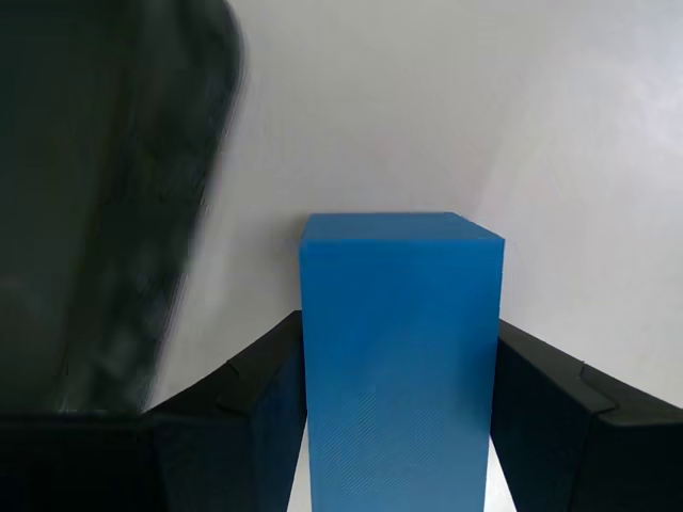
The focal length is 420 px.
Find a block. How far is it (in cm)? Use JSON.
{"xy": [401, 287], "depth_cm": 8.1}
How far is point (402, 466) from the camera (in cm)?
9.2
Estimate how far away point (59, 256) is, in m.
0.113
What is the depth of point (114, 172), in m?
0.107
